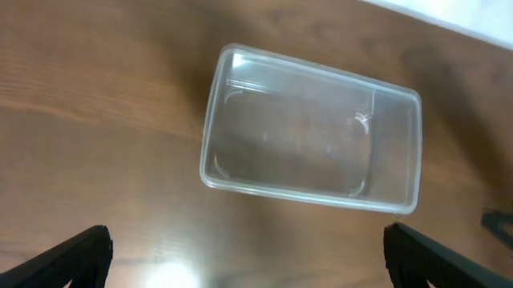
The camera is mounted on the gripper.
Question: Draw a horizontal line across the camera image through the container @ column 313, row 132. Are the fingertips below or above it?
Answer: Below

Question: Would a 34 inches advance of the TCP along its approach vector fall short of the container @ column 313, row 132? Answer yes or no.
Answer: No

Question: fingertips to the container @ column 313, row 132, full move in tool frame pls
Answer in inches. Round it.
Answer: right by 4, then down by 4, then forward by 14

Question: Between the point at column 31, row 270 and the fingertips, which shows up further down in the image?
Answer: The point at column 31, row 270

